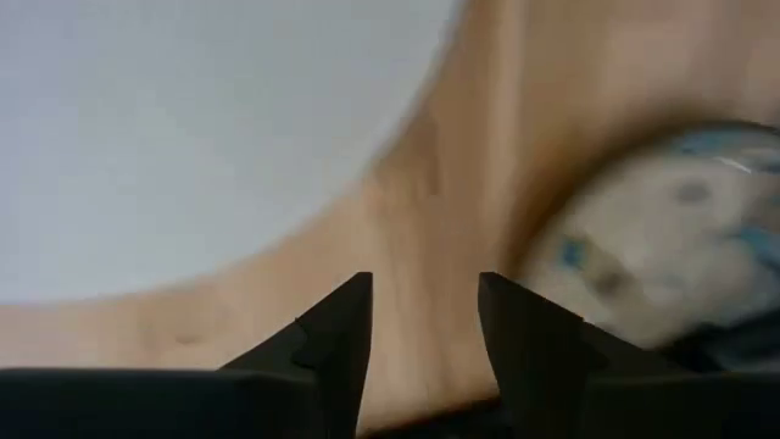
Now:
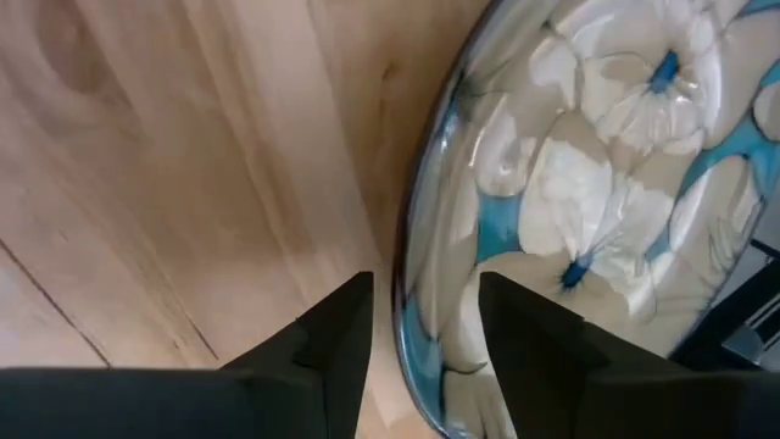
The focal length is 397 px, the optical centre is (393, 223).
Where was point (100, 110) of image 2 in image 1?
[431, 188]
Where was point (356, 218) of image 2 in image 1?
[503, 234]
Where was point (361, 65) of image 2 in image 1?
[526, 174]
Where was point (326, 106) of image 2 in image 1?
[506, 189]
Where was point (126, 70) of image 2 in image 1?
[444, 175]
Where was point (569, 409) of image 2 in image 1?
on the gripper
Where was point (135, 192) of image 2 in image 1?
[430, 215]
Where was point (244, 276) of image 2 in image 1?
[453, 249]
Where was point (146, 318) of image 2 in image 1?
[415, 259]
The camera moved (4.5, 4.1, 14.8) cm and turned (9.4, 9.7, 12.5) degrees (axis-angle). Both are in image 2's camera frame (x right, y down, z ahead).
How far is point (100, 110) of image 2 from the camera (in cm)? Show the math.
Same point in image 1: (431, 188)
Lens distortion: small
Without the rotation = (431, 188) rotated by (-9.4, -9.7, -12.5) degrees = (363, 253)
Parallax in x = 363 - 100 = 263 px
Pixels from centre = 363 - 393 = -30 px
Depth = (focal length * move right - pixels from centre * move ahead) / parallax = (397 * 4.5 - (-30) * 14.8) / 263 = (1786.5 - (-444)) / 263 = 2230.5 / 263 = 8.5 cm
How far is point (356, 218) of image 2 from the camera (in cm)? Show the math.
Same point in image 1: (503, 234)
Lens distortion: small
Without the rotation = (503, 234) rotated by (-9.4, -9.7, -12.5) degrees = (441, 282)
Parallax in x = 441 - 356 = 85 px
Pixels from centre = 441 - 393 = 48 px
Depth = (focal length * move right - pixels from centre * move ahead) / parallax = (397 * 4.5 - 48 * 14.8) / 85 = (1786.5 - 710.4) / 85 = 1076.1 / 85 = 12.7 cm
